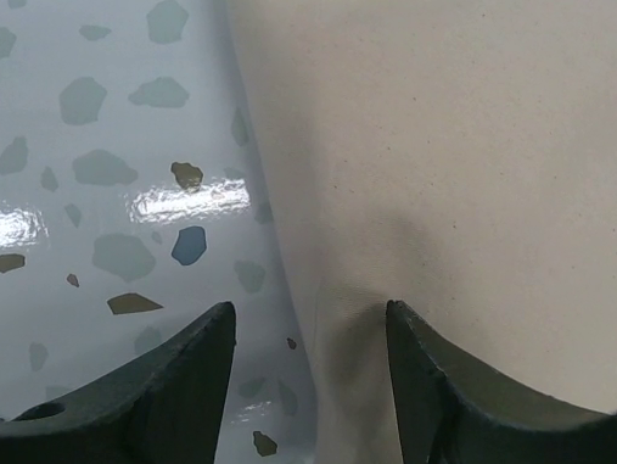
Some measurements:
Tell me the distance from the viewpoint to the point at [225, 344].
13.3 centimeters.
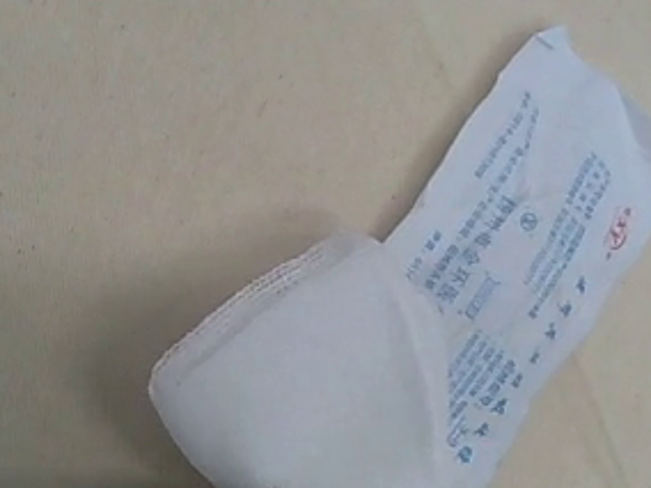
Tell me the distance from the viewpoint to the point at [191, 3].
15.3 centimeters.
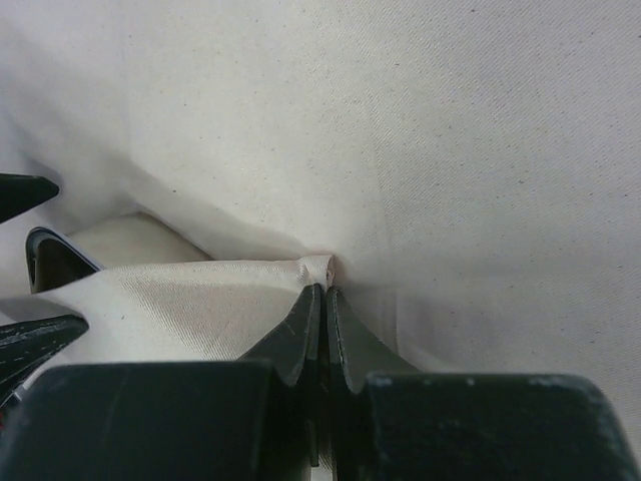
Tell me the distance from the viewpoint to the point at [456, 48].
9.8 centimeters.
